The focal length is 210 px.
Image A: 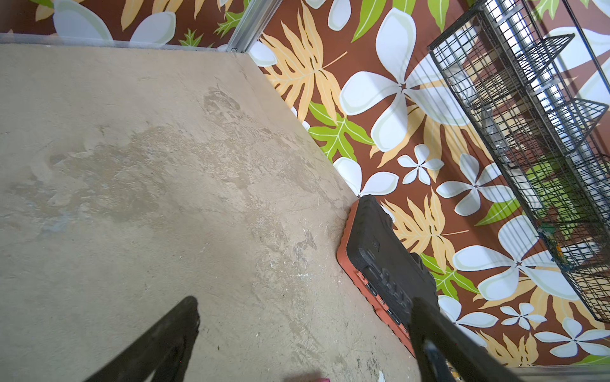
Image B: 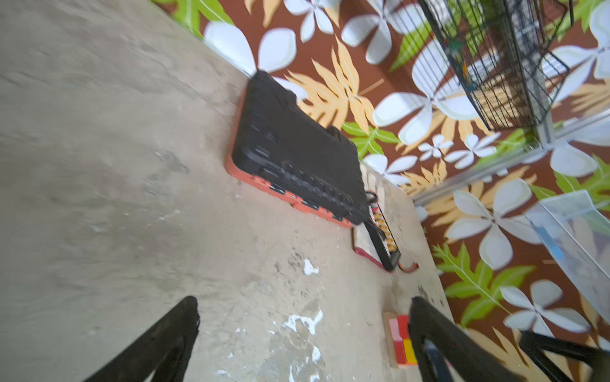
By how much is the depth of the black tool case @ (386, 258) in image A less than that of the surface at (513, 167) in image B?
28.9 centimeters
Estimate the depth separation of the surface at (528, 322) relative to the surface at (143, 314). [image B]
36.2 centimeters
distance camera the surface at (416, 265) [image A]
47.3 centimeters
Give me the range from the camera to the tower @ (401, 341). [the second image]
34.8 centimeters
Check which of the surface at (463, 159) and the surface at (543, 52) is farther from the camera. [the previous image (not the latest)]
The surface at (463, 159)
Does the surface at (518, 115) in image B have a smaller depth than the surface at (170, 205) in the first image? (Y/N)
N
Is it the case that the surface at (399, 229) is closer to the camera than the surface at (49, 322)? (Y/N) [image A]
N
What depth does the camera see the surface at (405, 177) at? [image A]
54.5 centimeters
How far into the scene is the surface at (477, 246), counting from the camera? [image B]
67.5 centimeters
